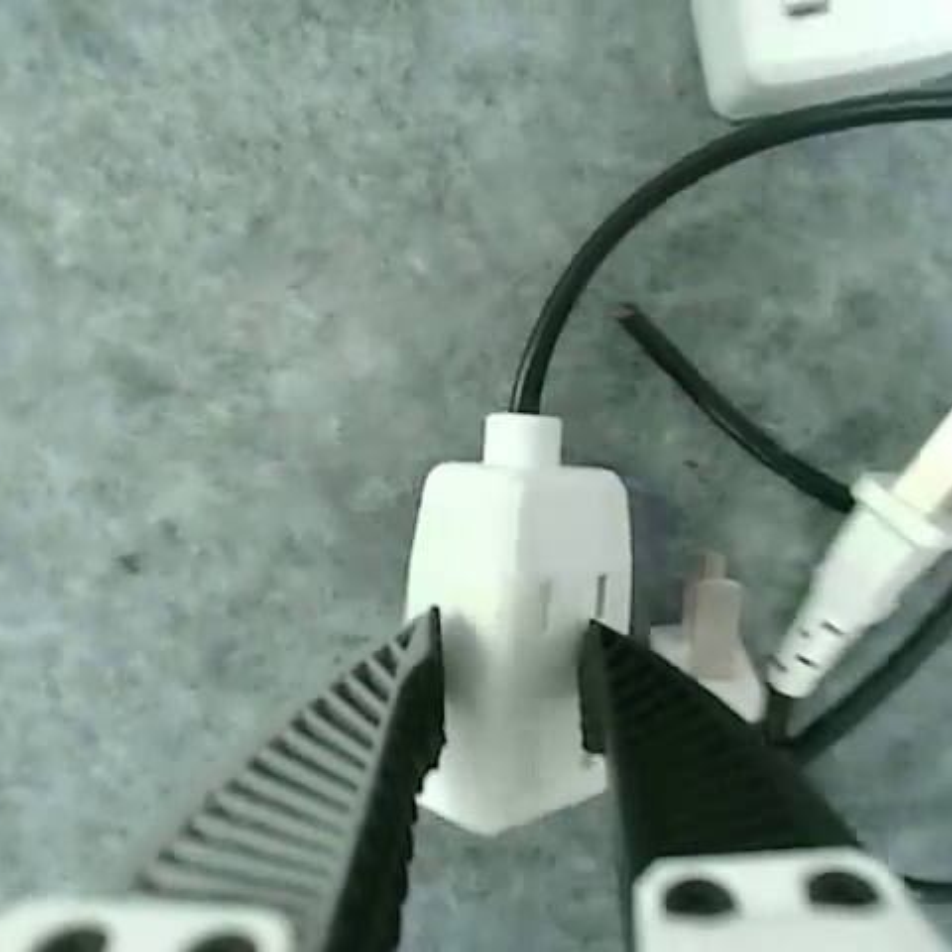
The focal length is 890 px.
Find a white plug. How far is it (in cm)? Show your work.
Position in the image: (524, 536)
Opposite edges: (502, 829), (531, 417)
Size in pixels = √((531 - 502)² + (829 - 417)²) = 413 px
True size ≈ 5.4 cm
Depth = focal length · true size / size in pixels = 890 · 5.4 / 413 = 11.6 cm
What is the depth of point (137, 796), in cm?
13.5
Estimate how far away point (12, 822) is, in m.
0.133
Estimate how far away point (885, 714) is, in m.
0.146
